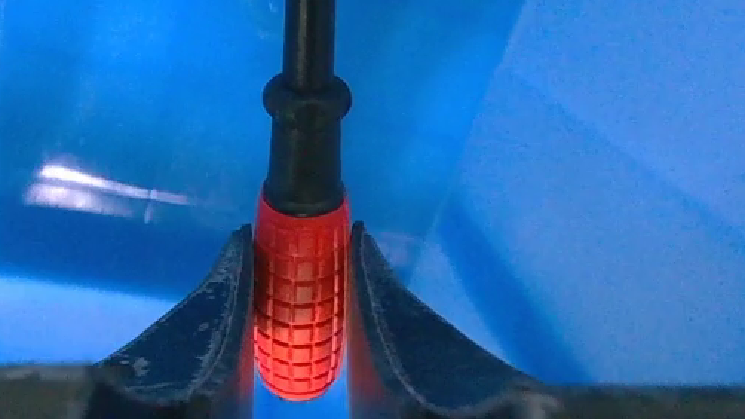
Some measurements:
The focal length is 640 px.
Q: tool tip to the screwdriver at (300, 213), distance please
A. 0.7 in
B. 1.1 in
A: B
